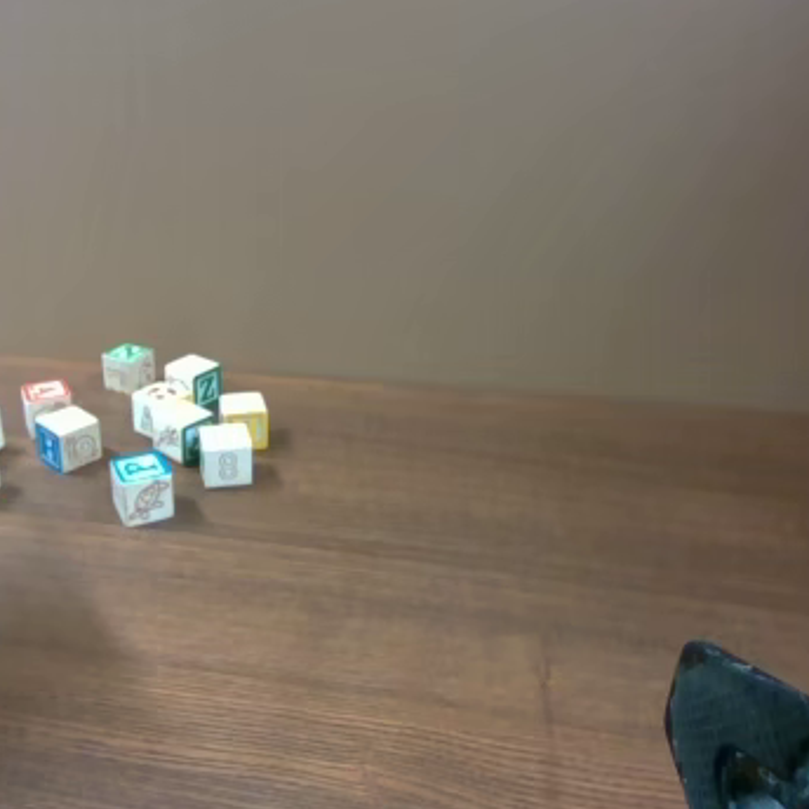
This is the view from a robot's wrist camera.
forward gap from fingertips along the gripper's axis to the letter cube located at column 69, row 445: 35 centimeters
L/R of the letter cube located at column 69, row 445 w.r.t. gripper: left
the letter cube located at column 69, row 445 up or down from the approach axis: down
